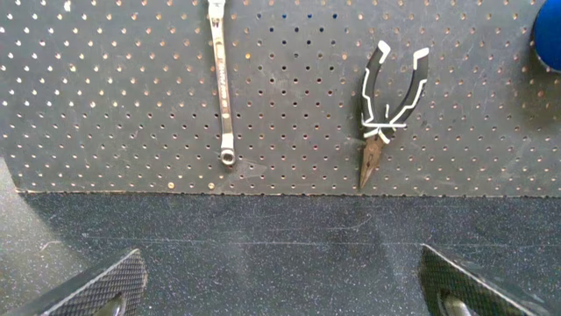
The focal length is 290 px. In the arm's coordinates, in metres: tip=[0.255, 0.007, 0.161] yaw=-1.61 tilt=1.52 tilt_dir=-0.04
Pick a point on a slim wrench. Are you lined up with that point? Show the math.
Slim wrench: at (223, 83)
Spot straight below the gripper: below the image
Gap right in the image ≈ -0.070 m
Gap up in the image ≈ 0.235 m
Image right, in the arm's axes = (cos(yaw), sin(yaw)) = (cos(-1.61), sin(-1.61)) = (-0.039, -0.999)
Image up, in the arm's axes = (-sin(yaw), cos(yaw)) = (0.999, -0.039)
Move = gap right · image right + gap up · image up = -0.070 · (-0.039, -0.999) + 0.235 · (0.999, -0.039) = (0.237, 0.061) m
Goal = tip + move = (0.255, 0.007) + (0.237, 0.061) = (0.492, 0.068) m
Distance to move = √(0.237² + 0.061²) = 0.245 m
Lined up (within 0.02 m)? 0.245 ≥ 0.02, so no
